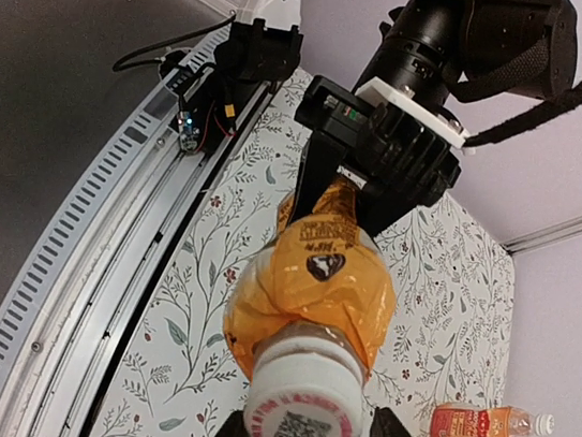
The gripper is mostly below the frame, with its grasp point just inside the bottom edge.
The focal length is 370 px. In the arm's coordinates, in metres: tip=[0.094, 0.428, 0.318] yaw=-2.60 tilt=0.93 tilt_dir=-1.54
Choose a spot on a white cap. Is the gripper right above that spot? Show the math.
White cap: pixel (302, 410)
Going straight down, the gripper lands at: (310, 424)
Offset right in the image ≈ -0.012 m
Offset up in the image ≈ 0.007 m
Image right, in the arm's axes = (cos(yaw), sin(yaw)) = (cos(-2.60), sin(-2.60)) = (-0.857, -0.516)
Image up, in the arm's axes = (-sin(yaw), cos(yaw)) = (0.516, -0.857)
Move = offset right · image right + offset up · image up = -0.012 · (-0.857, -0.516) + 0.007 · (0.516, -0.857) = (0.014, 0.000) m
New position = tip + move = (0.094, 0.428) + (0.014, 0.000) = (0.108, 0.428) m
Distance to move = √(0.014² + 0.000²) = 0.014 m
Lined up (within 0.02 m)? 0.014 < 0.02, so yes
